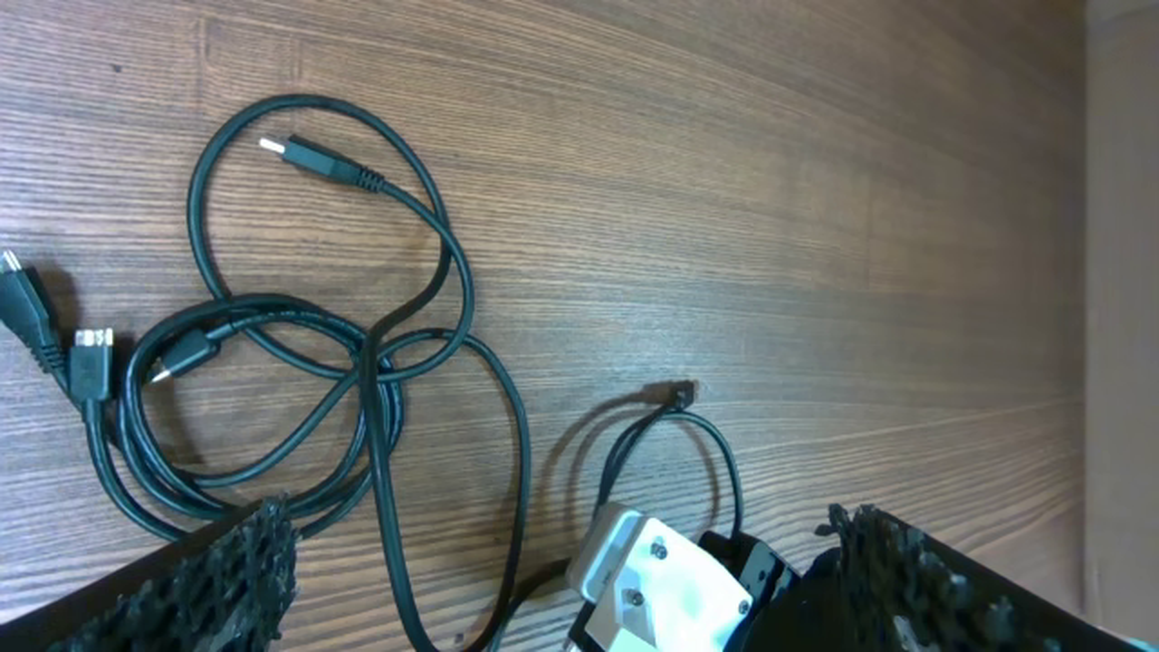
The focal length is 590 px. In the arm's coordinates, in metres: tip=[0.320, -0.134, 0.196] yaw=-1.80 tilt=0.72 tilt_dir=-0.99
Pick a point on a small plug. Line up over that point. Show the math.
Small plug: at (91, 354)
Spot straight below the gripper: (347, 413)
Gap right in the picture ≈ -0.093 m
Gap up in the picture ≈ 0.028 m
Picture right, in the arm's axes = (cos(yaw), sin(yaw)) = (cos(-1.80), sin(-1.80)) = (-0.227, -0.974)
Picture up, in the arm's axes = (-sin(yaw), cos(yaw)) = (0.974, -0.227)
Move = gap right · picture right + gap up · picture up = -0.093 · (-0.227, -0.974) + 0.028 · (0.974, -0.227) = (0.048, 0.084) m
New position = tip + move = (0.320, -0.134) + (0.048, 0.084) = (0.368, -0.050) m
Distance to move = √(0.048² + 0.084²) = 0.097 m
Lined up before moving (within 0.02 m)? 0.097 ≥ 0.02, so no
